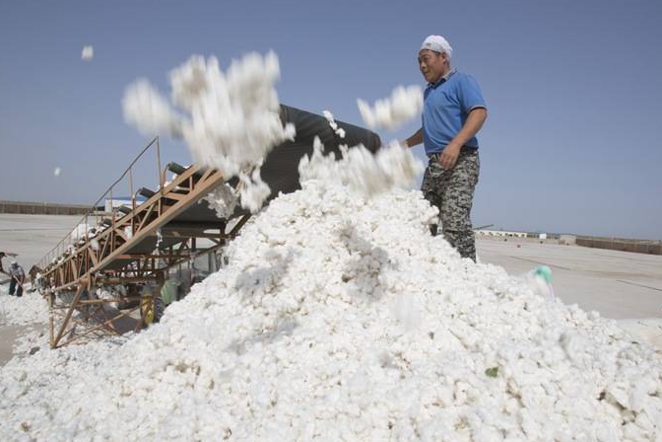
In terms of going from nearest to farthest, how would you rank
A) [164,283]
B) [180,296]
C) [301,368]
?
[301,368]
[164,283]
[180,296]

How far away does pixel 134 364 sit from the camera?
2584 mm

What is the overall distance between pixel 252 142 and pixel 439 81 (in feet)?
5.21

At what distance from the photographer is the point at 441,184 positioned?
3172 millimetres

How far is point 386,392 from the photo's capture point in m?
1.91

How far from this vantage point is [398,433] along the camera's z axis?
171 cm

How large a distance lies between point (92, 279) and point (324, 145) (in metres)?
5.33

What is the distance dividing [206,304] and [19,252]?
60.2ft

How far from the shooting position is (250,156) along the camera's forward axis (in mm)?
2638

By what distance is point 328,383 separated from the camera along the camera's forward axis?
2.07 metres

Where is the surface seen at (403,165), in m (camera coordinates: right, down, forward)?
(0.51, -0.39, 2.73)

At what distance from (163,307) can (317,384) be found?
24.3 feet

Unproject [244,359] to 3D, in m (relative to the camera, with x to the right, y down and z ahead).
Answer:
(-0.49, 0.81, 2.32)

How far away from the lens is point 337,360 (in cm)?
221

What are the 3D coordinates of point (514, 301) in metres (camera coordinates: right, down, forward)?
(1.18, 0.51, 2.44)

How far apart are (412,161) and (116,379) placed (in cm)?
237

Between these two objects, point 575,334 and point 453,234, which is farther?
point 453,234

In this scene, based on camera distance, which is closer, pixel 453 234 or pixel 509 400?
pixel 509 400

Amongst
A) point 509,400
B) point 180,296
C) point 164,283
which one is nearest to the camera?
point 509,400

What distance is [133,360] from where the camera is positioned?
2624 millimetres

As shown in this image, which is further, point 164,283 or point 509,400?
point 164,283

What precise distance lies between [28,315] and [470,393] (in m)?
9.75

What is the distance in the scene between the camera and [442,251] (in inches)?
117
